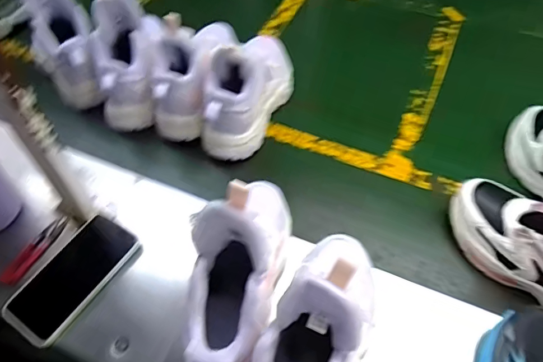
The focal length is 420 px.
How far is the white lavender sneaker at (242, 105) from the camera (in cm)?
62.7
